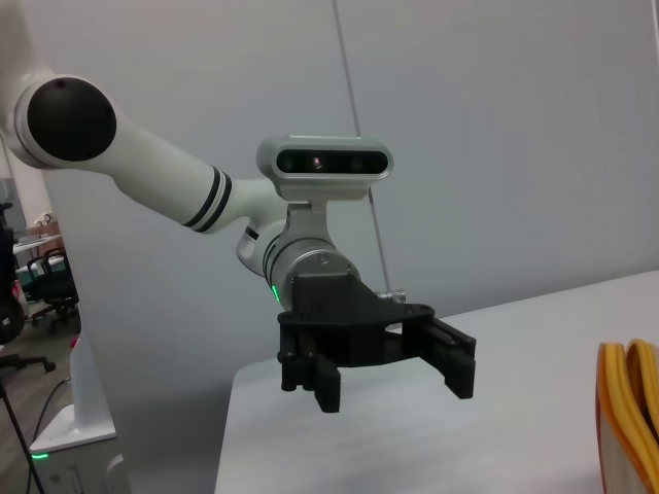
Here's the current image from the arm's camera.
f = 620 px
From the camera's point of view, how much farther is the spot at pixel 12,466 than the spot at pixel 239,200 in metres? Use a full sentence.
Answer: The camera's distance to the spot at pixel 12,466 is greater than its distance to the spot at pixel 239,200 by 1.588 metres.
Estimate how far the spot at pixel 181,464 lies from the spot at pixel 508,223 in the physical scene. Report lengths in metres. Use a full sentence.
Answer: The vector from the spot at pixel 508,223 to the spot at pixel 181,464 has a length of 0.607 metres.
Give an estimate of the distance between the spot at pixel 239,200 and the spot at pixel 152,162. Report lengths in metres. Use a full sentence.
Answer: The spot at pixel 239,200 and the spot at pixel 152,162 are 0.085 metres apart.
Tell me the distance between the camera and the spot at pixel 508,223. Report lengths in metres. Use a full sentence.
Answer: The distance from the camera to the spot at pixel 508,223 is 0.931 metres.
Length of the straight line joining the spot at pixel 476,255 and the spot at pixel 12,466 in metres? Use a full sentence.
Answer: As the crow flies, the spot at pixel 476,255 to the spot at pixel 12,466 is 1.947 metres.
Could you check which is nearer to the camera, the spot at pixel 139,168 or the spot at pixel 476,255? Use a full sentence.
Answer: Comparing how far the spot at pixel 139,168 and the spot at pixel 476,255 are from the camera, the nearer is the spot at pixel 139,168.
